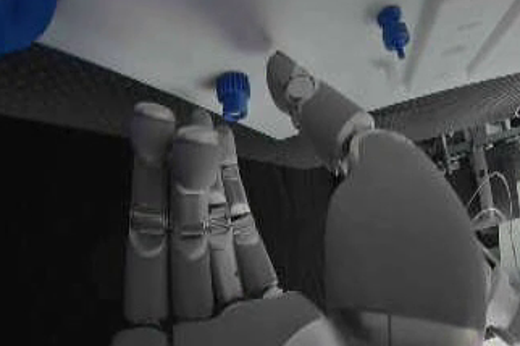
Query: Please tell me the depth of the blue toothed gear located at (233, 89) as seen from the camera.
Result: Roughly 4.9 inches.
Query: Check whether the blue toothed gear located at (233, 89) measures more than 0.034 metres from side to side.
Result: No.
